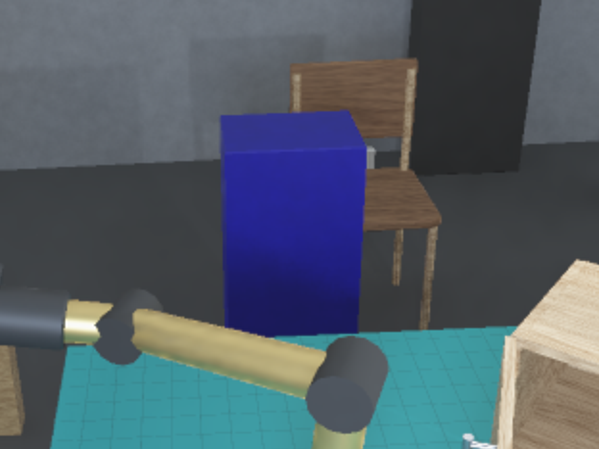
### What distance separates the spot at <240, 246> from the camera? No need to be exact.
2.3 metres

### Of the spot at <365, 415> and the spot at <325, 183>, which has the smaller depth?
The spot at <365, 415>

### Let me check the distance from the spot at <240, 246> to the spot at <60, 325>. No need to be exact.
1.3 metres

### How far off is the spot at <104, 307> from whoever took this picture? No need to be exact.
1.0 metres

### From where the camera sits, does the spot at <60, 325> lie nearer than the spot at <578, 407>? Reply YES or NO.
YES

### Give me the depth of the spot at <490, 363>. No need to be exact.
1.5 metres

